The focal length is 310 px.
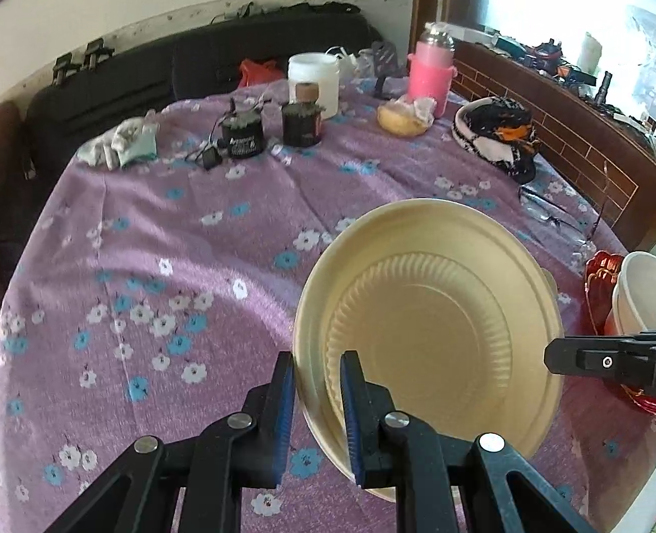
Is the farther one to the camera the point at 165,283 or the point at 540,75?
the point at 540,75

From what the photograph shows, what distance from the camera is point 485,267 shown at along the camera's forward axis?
162mm

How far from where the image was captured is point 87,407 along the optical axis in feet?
0.62

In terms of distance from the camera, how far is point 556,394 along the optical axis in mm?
118

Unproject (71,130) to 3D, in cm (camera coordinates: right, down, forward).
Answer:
(-118.0, -65.4, 96.2)

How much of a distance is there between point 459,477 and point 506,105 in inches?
22.12

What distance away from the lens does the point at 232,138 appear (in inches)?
15.45

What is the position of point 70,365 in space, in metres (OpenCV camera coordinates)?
(-0.249, 0.093, 0.211)

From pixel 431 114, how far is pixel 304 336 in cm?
48.2

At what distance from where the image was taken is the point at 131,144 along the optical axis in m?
0.41

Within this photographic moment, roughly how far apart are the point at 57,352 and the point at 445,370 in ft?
1.14

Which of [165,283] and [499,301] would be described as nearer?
[499,301]

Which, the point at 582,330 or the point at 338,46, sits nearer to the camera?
the point at 582,330

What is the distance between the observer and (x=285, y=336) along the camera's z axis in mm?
245

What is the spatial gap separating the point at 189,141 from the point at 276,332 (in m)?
0.39

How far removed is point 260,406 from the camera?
8.8cm

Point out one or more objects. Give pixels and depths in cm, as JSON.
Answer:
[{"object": "black-and-white cloth", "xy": [496, 134], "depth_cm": 42.3}, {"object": "cream ribbed disposable bowl", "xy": [430, 337], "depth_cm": 15.9}, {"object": "pink flask", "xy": [429, 71], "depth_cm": 45.0}, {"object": "purple flowered tablecloth", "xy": [168, 253], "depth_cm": 28.7}, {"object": "white tub", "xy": [314, 78], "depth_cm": 43.0}]

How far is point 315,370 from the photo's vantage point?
0.381 ft
